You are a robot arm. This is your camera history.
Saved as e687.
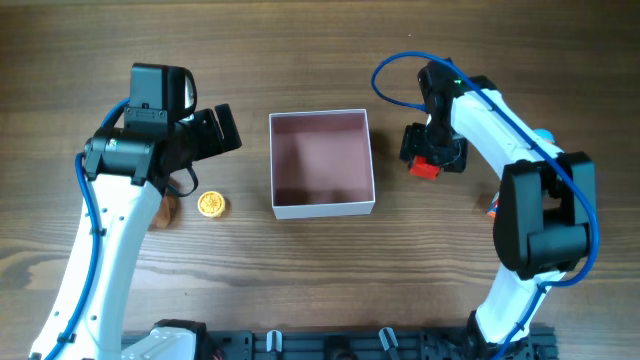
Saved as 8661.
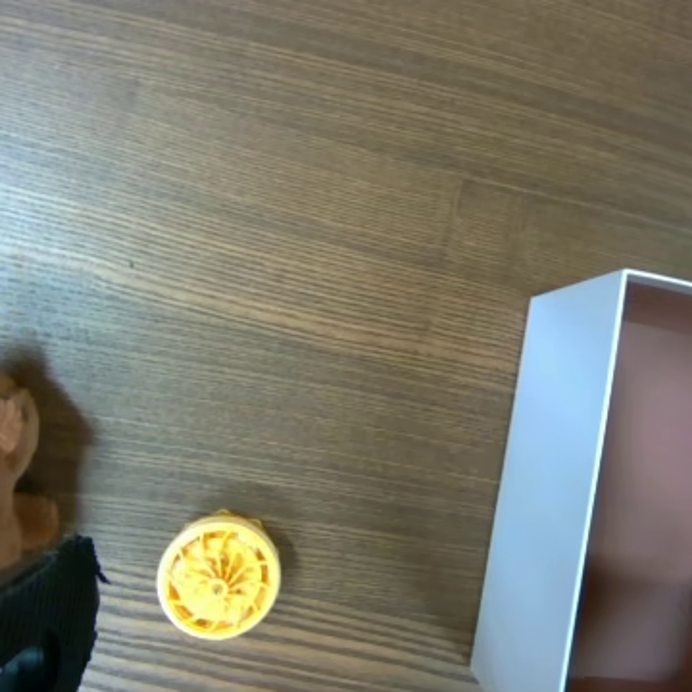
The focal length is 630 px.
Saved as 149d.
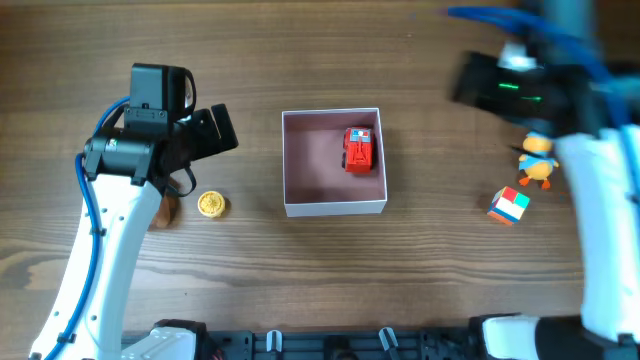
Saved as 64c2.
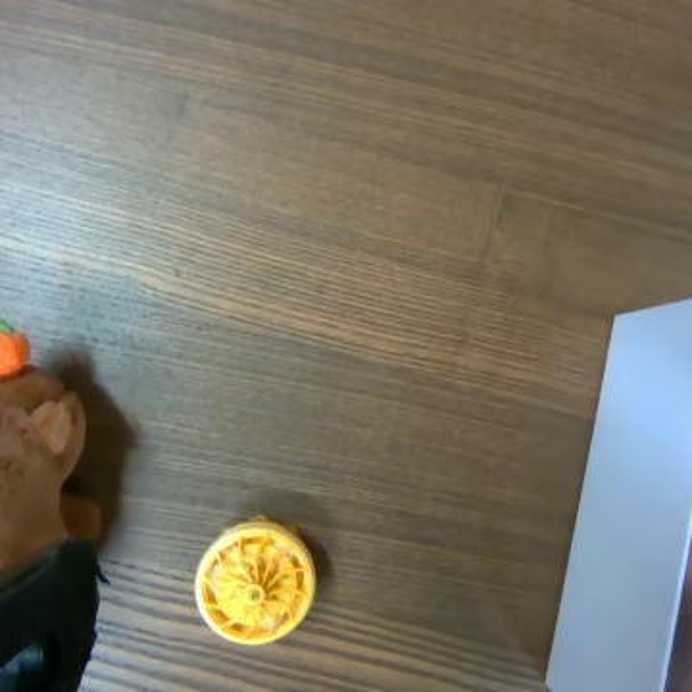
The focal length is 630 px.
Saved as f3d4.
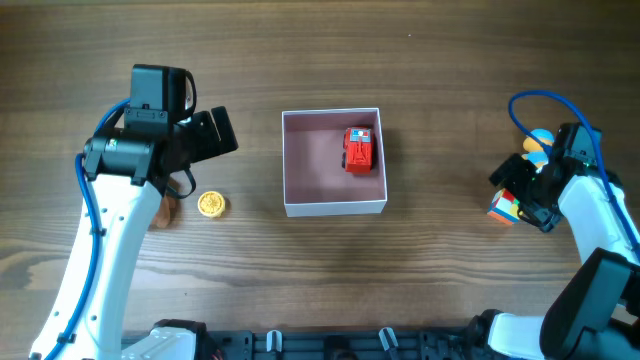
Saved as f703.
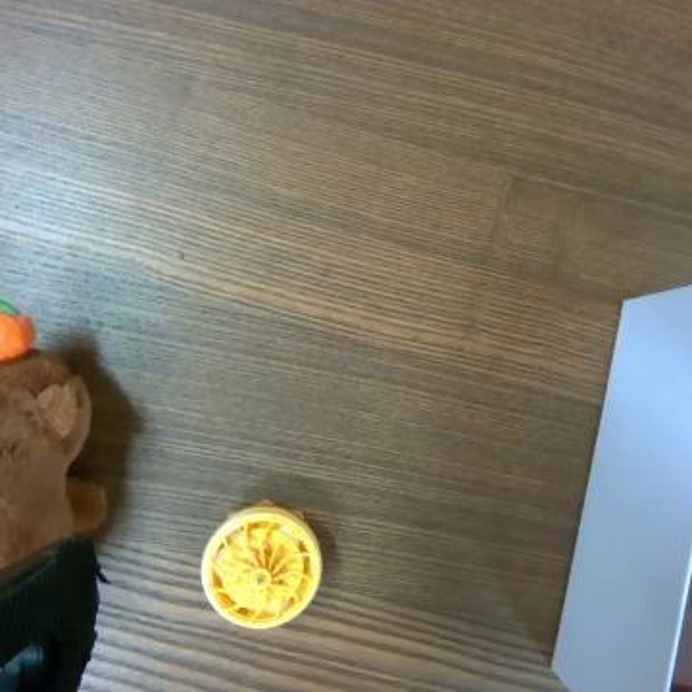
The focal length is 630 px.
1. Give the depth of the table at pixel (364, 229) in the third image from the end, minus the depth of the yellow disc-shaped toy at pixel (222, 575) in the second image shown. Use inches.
1.8 inches
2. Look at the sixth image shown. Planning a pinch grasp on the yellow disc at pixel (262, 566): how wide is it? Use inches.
2.0 inches
